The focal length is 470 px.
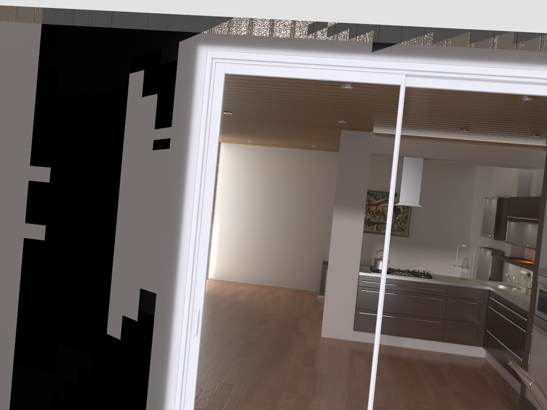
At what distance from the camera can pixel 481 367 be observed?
5570 mm

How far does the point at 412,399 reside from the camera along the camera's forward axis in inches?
175

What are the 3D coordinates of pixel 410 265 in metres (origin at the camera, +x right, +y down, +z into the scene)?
(2.57, 1.13, 8.89)

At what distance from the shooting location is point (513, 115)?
4235 millimetres

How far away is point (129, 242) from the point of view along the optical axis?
286 cm

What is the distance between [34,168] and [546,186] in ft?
14.2

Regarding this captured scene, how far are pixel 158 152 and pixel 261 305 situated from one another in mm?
5120

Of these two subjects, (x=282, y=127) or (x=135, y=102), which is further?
(x=282, y=127)

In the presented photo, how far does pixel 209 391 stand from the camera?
4.20 meters

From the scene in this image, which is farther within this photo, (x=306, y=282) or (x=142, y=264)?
(x=306, y=282)

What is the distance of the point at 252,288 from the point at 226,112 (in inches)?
167

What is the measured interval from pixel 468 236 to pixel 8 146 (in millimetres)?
7885

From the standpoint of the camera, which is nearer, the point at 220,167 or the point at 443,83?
the point at 443,83

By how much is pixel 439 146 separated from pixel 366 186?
103 centimetres

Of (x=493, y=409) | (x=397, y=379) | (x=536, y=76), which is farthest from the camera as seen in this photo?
(x=397, y=379)

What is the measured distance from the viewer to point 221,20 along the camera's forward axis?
278 cm

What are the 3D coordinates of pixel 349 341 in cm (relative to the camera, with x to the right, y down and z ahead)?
(97, 175, 606)

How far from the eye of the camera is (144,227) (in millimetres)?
2850

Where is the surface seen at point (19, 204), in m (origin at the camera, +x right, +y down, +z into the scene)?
(-1.58, 0.00, 2.95)

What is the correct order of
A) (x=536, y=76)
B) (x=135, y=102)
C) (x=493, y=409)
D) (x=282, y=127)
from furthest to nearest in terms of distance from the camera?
(x=282, y=127) > (x=493, y=409) > (x=135, y=102) > (x=536, y=76)

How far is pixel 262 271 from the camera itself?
9235 millimetres

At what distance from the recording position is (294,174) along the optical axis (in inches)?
360

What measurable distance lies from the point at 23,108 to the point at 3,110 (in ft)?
0.44
